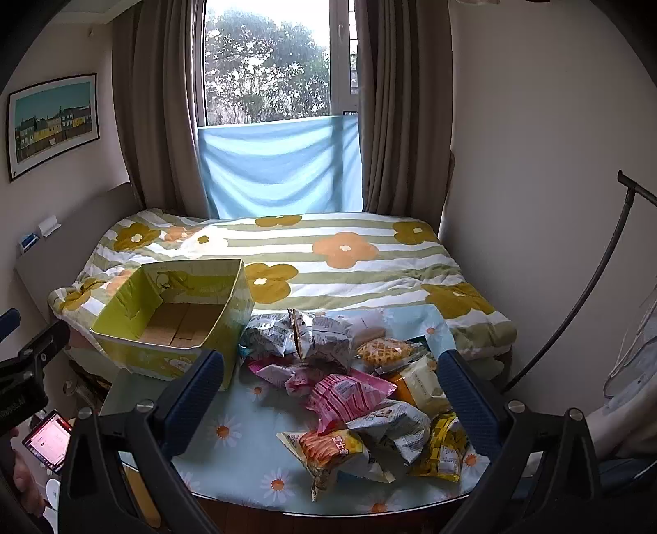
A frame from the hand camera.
What's the z-distance of the orange-yellow packet near 328,447 from the camera (cm)? Answer: 25.7 cm.
From where this photo was taken, how far away is the pink packet near 345,394 (cm)? Answer: 31.7 cm.
If I'm looking through this camera, how far away is the yellow packet near 443,447 (cm)? Answer: 25.8 cm.
Along the viewing direction, how far away is the surface at 369,84 (cm)? Answer: 102.8 cm.
What's the z-distance of the surface at 243,212 from the camera (cm)? Answer: 166.0 cm.
Say how far the pink packet near 345,394 is from the surface at 413,131. Give it in cm. Answer: 139.4 cm.
